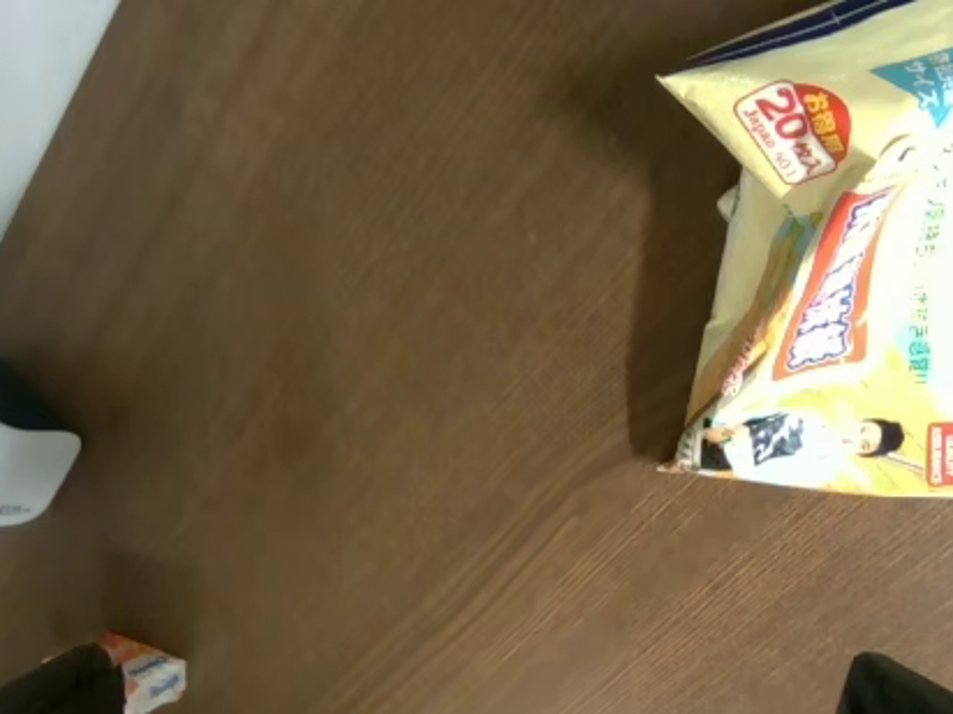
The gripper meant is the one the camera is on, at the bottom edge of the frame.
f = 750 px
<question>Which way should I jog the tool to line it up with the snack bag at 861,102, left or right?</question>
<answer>Right.</answer>
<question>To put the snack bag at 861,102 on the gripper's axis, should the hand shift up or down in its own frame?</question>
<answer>Up.</answer>
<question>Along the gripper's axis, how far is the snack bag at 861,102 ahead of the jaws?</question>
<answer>7.5 in.</answer>
